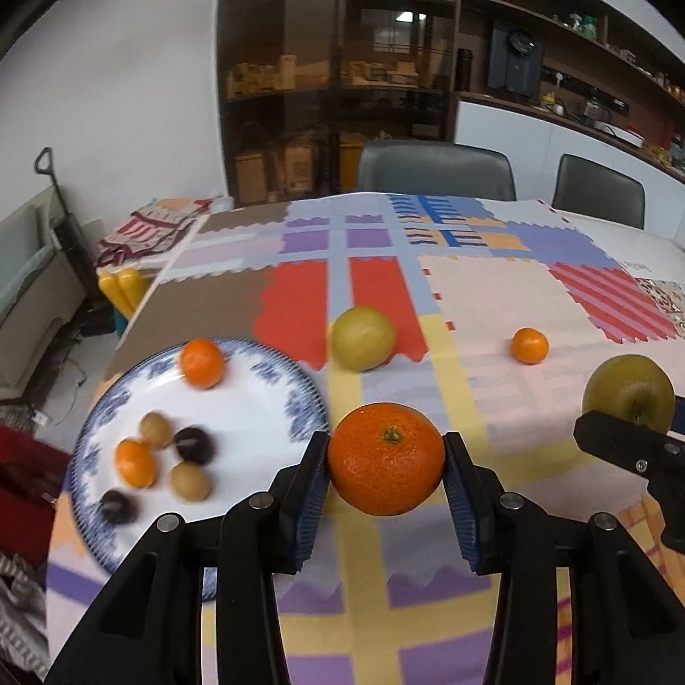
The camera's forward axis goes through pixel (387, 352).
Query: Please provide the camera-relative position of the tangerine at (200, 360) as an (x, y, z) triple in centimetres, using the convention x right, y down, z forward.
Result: (-13.9, 0.1, 21.6)
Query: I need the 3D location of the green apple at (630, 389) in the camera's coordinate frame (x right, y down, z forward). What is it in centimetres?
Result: (10.6, 1.3, 11.0)
